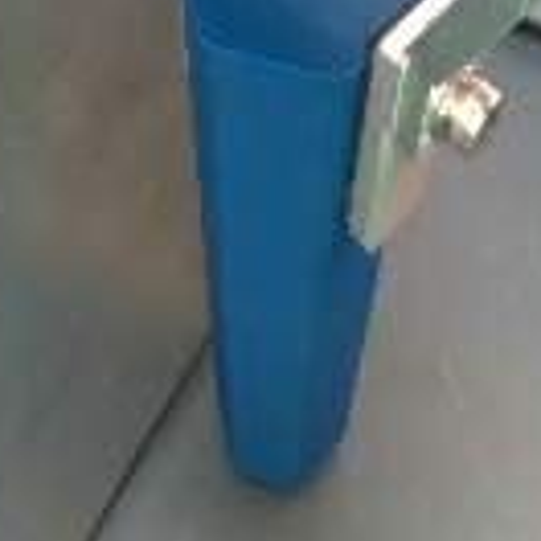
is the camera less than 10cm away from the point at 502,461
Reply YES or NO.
NO.
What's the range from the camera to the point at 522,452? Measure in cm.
25.0
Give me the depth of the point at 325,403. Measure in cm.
20.8
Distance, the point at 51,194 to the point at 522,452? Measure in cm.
19.1
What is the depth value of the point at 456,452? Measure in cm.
25.1
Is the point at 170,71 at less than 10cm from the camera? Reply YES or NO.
NO.
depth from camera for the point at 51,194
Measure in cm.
22.5
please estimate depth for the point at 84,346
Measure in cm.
23.0
